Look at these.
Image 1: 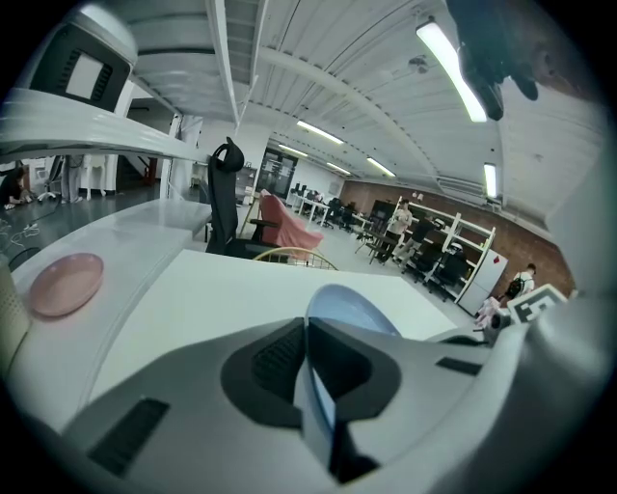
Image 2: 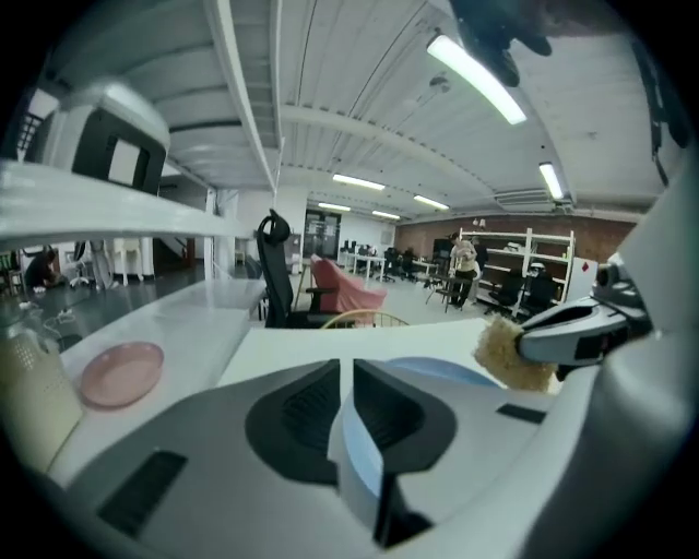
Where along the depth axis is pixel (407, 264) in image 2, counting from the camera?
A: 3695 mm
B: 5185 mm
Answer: B: 5185 mm
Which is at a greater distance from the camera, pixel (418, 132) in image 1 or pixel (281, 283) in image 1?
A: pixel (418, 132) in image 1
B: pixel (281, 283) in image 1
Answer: A: pixel (418, 132) in image 1
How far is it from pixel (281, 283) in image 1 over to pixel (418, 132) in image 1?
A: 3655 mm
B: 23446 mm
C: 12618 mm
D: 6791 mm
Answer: A: 3655 mm
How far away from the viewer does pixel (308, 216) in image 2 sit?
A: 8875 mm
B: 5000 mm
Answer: B: 5000 mm
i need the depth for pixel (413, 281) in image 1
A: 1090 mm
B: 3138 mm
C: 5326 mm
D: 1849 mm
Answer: B: 3138 mm
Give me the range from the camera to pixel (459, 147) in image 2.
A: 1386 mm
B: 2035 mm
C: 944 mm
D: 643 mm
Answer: B: 2035 mm
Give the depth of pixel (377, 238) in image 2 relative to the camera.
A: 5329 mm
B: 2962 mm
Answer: A: 5329 mm
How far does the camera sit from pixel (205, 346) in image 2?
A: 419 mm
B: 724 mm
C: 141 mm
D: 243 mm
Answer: A: 419 mm
